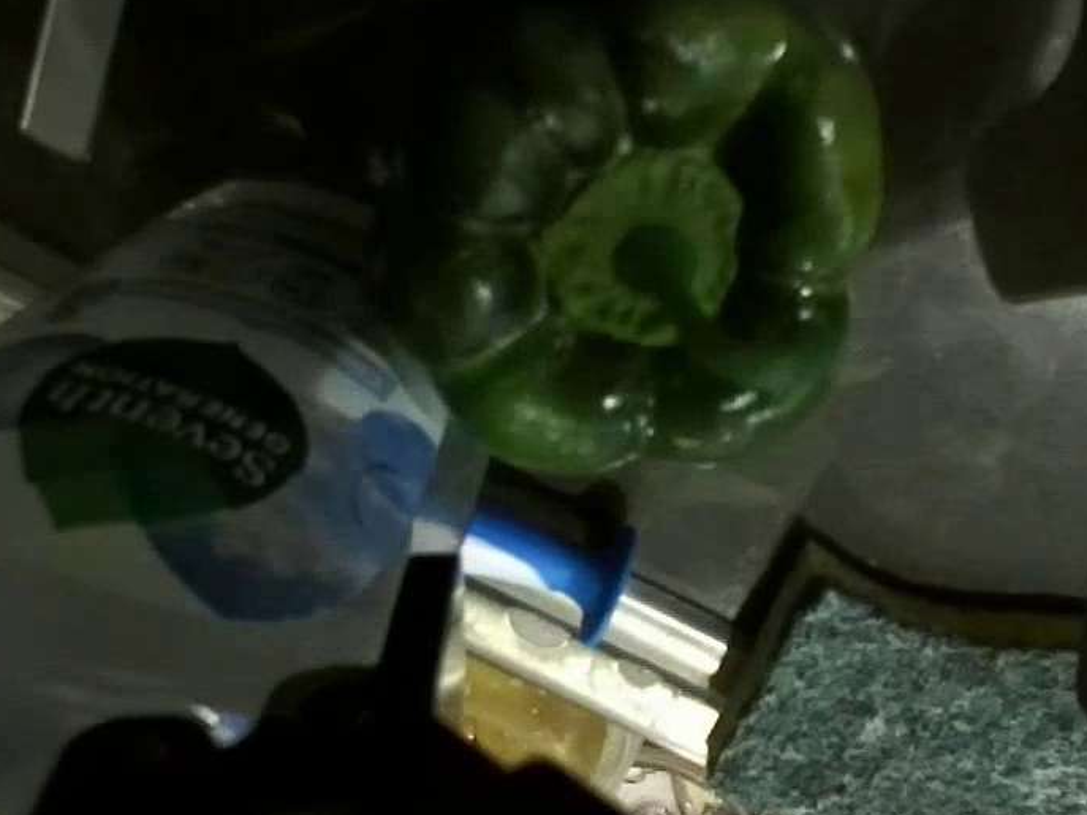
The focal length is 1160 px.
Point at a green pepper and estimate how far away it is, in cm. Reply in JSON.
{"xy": [638, 200], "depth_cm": 16.6}
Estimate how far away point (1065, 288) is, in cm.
24.2
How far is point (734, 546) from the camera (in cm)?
28.9
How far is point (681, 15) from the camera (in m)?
0.16
